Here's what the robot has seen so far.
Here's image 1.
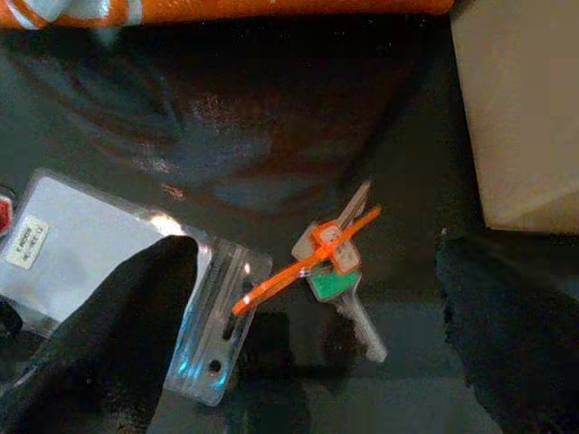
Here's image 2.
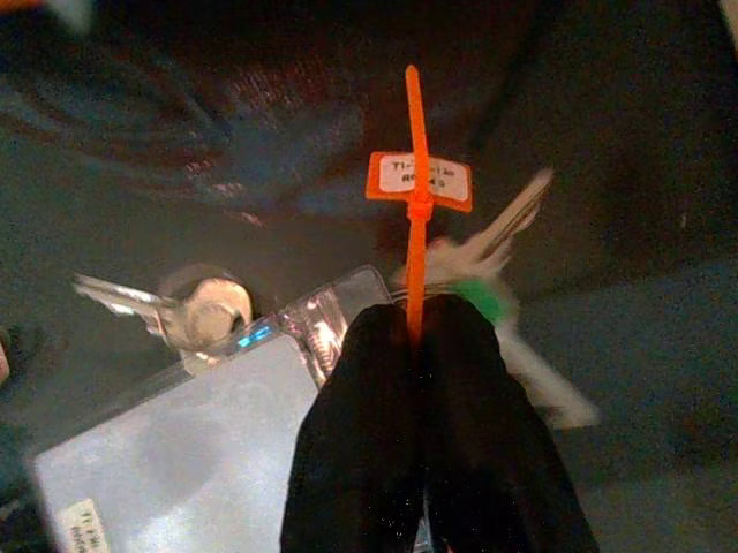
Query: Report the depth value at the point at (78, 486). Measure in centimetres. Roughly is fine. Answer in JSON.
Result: {"value_cm": 11}
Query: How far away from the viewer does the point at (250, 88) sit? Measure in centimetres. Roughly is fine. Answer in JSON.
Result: {"value_cm": 14}
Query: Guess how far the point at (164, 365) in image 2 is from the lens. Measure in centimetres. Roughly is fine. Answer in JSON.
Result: {"value_cm": 13}
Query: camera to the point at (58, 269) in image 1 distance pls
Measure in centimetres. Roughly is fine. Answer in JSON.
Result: {"value_cm": 15}
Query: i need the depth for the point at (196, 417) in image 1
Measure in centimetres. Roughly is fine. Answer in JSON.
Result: {"value_cm": 14}
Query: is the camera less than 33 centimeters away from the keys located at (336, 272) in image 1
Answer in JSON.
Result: {"value": true}
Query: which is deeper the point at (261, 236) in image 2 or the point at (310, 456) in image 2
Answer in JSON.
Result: {"value": "point at (261, 236) in image 2"}
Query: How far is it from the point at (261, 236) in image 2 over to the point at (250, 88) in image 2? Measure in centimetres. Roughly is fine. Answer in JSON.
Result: {"value_cm": 5}
